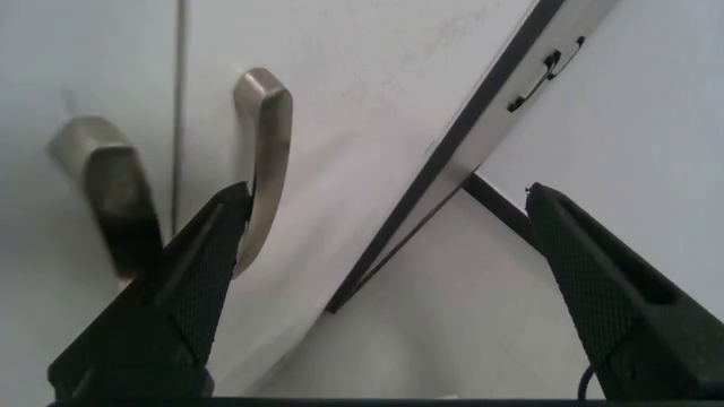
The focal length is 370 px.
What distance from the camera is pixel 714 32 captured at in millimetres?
720

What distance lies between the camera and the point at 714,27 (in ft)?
2.354
